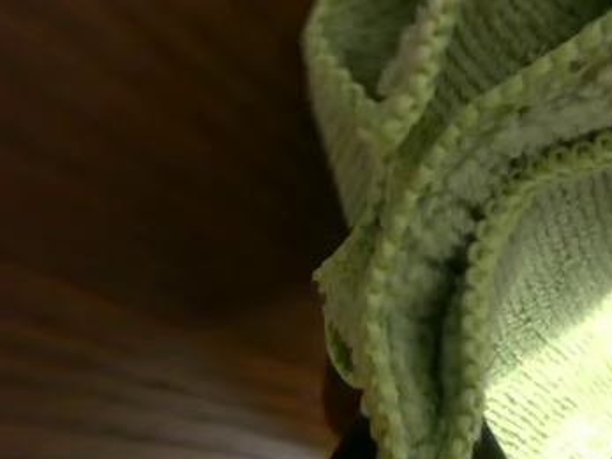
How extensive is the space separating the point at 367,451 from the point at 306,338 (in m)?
0.052

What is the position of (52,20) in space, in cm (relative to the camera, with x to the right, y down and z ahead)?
(-2.9, -2.4, 7.2)

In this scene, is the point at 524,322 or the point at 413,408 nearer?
the point at 413,408

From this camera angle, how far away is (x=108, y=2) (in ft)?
0.243

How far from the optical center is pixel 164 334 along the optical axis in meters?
0.099

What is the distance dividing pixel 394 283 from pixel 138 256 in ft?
0.129

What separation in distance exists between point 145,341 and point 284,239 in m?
0.028

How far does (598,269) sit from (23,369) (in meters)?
0.103

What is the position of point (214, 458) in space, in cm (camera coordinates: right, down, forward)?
(-1.7, 4.4, 11.8)

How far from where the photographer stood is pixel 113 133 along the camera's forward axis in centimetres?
8.1

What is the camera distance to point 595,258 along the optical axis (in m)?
0.109

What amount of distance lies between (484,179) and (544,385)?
68 millimetres

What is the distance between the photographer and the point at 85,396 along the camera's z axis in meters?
0.096

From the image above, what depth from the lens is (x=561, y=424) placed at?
13.6 cm

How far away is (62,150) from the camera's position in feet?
0.258

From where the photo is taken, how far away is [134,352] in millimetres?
97

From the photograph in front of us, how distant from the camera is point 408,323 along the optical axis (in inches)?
2.97

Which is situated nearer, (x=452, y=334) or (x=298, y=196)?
(x=452, y=334)

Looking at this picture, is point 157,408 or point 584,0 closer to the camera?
point 584,0

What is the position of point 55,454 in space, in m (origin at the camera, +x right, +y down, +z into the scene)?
(-0.037, 0.034, 0.097)

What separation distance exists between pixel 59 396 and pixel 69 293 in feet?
0.056
